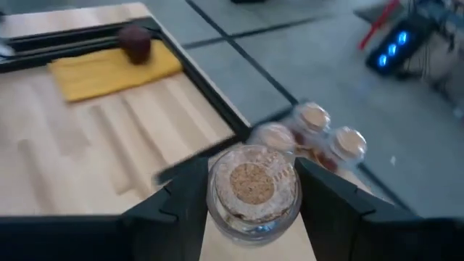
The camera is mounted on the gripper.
gripper aperture needed for the jar at column 254, row 198?
A. 0.016m
B. 0.036m
C. 0.053m
D. 0.024m
-> B.
Report the depth value at the jar at column 254, row 198.
A. 0.085m
B. 0.057m
-> A.
